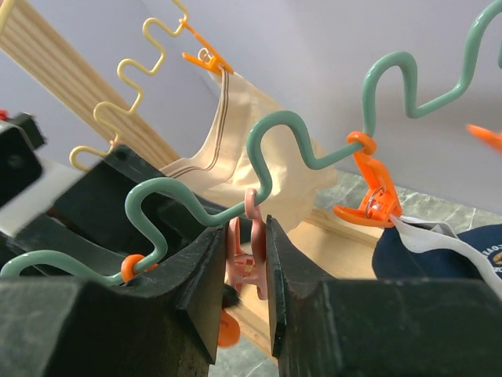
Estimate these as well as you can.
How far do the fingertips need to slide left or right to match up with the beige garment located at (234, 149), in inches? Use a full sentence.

In the left-right direction, the beige garment located at (234, 149) is displaced from the claw by 0.9 inches left.

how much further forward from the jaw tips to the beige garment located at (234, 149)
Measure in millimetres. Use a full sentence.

Along the gripper's pointing direction, the beige garment located at (234, 149) lies ahead of the fingertips by 180 millimetres.

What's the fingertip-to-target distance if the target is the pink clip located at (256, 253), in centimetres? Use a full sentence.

From the end effector fingertips to the pink clip located at (256, 253) it is 1.5 centimetres.

